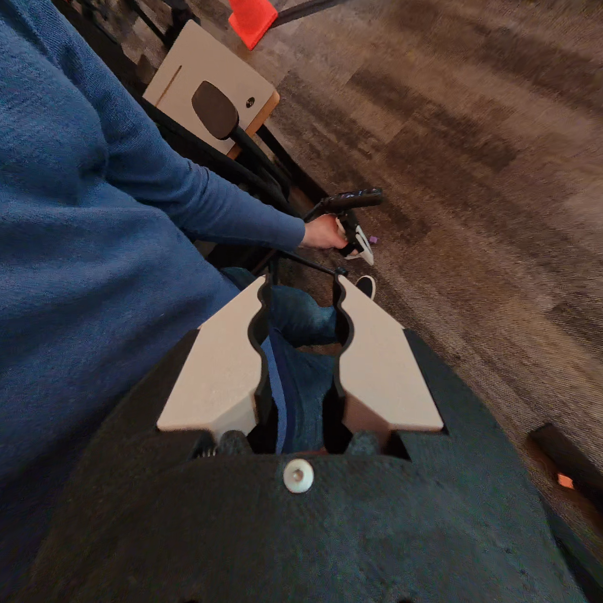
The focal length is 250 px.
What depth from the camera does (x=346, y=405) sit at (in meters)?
0.07

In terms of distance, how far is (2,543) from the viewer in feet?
0.45

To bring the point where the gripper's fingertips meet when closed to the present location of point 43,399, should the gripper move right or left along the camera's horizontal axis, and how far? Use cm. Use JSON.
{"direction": "left", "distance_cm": 14.4}

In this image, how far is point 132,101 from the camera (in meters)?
0.27

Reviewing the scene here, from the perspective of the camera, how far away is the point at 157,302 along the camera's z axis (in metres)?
0.21

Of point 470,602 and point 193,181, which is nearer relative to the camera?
point 470,602

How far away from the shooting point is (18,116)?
0.15 m

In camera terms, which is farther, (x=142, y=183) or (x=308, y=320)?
(x=308, y=320)

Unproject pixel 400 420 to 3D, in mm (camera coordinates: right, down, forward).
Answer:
(25, 30, 64)

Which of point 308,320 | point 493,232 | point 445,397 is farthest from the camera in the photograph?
point 493,232

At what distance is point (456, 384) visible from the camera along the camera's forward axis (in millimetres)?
73

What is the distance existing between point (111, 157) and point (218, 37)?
2.91 metres

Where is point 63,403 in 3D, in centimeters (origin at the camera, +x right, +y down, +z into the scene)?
(-14.1, 6.1, 15.0)

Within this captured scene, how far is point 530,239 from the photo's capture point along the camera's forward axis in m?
0.94

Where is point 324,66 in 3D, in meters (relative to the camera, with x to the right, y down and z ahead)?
(0.140, -1.444, 1.556)

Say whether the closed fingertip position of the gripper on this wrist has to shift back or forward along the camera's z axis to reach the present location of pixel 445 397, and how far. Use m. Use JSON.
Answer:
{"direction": "back", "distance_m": 0.083}

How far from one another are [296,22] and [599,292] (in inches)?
91.37

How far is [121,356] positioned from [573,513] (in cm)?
130.7

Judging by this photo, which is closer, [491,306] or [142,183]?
[142,183]

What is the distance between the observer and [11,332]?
13.8 cm

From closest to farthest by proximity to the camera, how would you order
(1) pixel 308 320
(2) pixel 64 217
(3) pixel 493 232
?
(2) pixel 64 217 → (1) pixel 308 320 → (3) pixel 493 232

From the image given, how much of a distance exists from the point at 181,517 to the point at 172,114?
1335 millimetres

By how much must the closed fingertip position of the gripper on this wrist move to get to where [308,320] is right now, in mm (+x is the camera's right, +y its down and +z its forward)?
(17, 63, 478)

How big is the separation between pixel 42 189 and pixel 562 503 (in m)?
1.38

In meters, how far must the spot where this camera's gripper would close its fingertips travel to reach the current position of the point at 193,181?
0.30

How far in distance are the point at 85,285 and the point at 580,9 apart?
1.84 meters

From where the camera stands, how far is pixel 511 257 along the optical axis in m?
0.97
